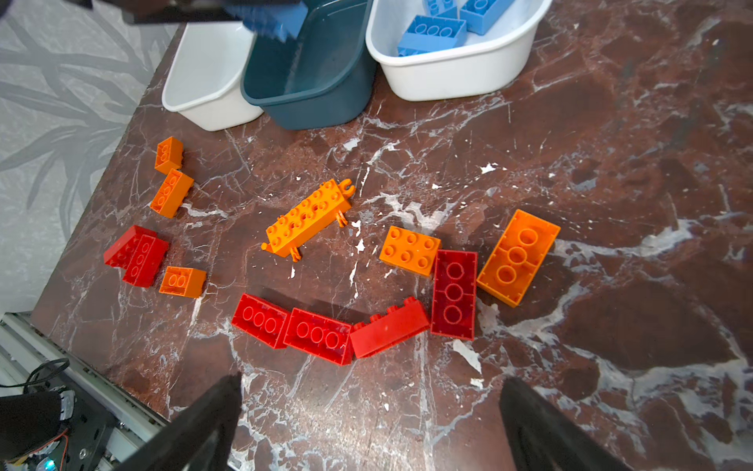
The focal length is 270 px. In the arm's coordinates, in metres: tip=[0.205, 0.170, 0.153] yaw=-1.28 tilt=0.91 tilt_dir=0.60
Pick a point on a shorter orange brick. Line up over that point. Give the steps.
Shorter orange brick: pixel (408, 250)
Going straight down, the gripper lands at: (428, 366)
Gap right in the image ≈ -0.006 m
Gap up in the image ≈ 0.088 m
Image right, in the arm's axes = (cos(yaw), sin(yaw)) = (cos(-1.28), sin(-1.28)) = (0.287, -0.958)
Image up, in the arm's axes = (-sin(yaw), cos(yaw)) = (0.958, 0.287)
Move = gap right · image right + gap up · image up = -0.006 · (0.287, -0.958) + 0.088 · (0.958, 0.287) = (0.083, 0.031) m
New position = tip + move = (0.205, 0.170) + (0.083, 0.031) = (0.288, 0.201) m
Length of the move = √(0.083² + 0.031²) = 0.089 m
Lined up before the move (within 0.02 m)? 0.089 ≥ 0.02, so no
